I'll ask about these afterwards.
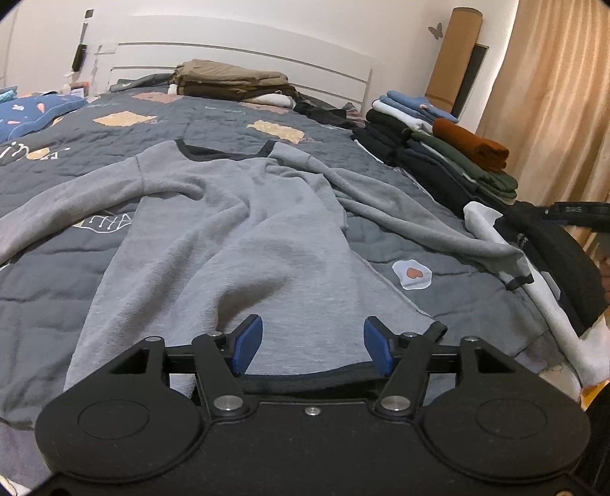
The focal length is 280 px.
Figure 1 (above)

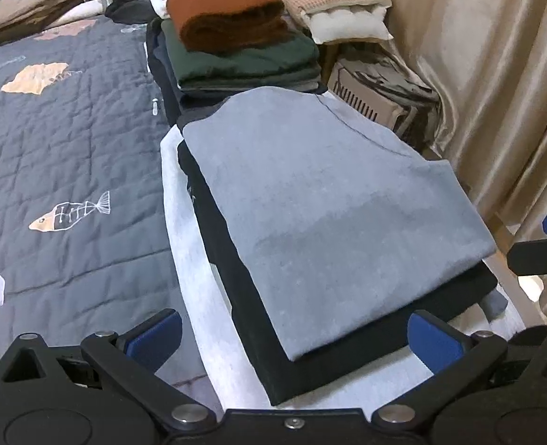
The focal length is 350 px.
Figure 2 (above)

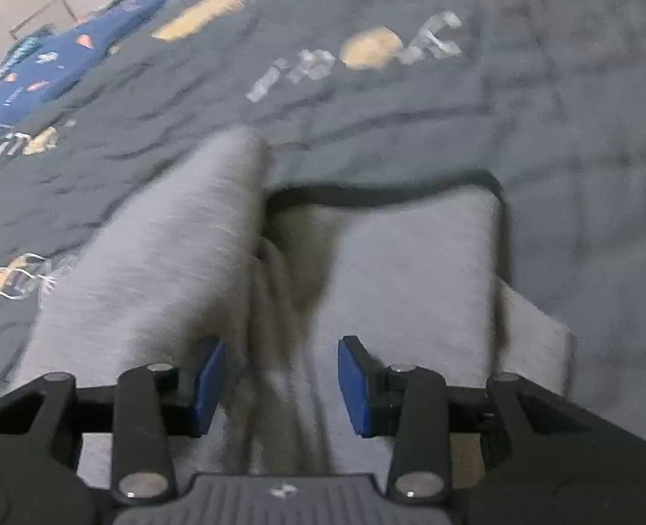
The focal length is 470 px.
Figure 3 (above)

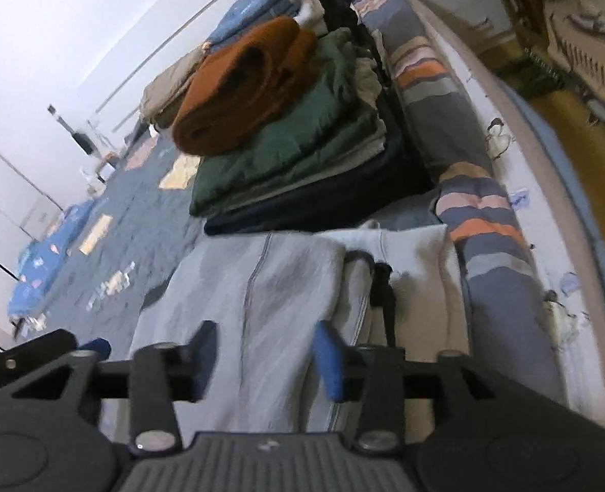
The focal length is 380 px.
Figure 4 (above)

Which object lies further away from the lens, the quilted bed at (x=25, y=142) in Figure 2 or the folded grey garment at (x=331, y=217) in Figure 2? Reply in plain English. I think the quilted bed.
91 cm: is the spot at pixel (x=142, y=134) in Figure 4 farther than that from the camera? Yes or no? yes
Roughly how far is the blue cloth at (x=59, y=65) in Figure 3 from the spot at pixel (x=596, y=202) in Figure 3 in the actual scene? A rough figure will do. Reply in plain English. About 119 cm.
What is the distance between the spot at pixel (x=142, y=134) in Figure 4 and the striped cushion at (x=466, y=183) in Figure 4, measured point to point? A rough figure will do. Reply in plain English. About 184 cm.
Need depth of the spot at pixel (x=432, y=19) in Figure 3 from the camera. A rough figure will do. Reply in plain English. About 40 cm from the camera.
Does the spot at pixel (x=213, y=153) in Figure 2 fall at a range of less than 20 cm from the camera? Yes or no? no
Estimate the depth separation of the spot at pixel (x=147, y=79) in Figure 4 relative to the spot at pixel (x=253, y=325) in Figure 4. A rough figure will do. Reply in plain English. By about 154 cm.
